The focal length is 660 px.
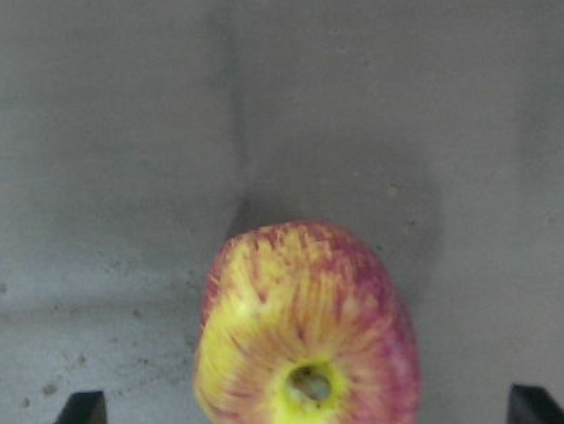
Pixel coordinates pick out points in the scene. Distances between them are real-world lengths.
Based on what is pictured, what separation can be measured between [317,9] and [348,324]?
0.106 meters

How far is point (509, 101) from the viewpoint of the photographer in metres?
0.223

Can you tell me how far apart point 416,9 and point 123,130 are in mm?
106

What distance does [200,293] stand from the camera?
0.229 meters

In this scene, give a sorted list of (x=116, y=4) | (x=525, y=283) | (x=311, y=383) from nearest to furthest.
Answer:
(x=311, y=383) < (x=116, y=4) < (x=525, y=283)

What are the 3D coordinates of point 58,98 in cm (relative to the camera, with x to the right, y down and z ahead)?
(-7.5, -3.8, 21.5)

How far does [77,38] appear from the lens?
0.212 meters

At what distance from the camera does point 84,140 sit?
0.218m

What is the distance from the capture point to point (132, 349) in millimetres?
231

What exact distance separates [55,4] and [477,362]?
0.190m

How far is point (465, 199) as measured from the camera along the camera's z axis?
0.228m

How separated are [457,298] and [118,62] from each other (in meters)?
0.142

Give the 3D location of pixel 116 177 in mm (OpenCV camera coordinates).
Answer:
(-56, -12, 221)

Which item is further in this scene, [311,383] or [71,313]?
[71,313]

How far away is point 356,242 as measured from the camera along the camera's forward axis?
0.191 metres

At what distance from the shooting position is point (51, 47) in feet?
0.695

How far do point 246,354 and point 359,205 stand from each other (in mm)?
78

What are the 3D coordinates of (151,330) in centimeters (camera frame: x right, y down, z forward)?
(-4.5, 4.1, 23.1)

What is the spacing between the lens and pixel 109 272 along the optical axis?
226 millimetres

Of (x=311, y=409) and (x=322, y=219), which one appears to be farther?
(x=322, y=219)

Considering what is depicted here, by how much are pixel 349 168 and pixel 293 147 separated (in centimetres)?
2.1

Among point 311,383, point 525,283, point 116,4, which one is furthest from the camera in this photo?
point 525,283

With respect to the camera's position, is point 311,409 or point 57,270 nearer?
point 311,409
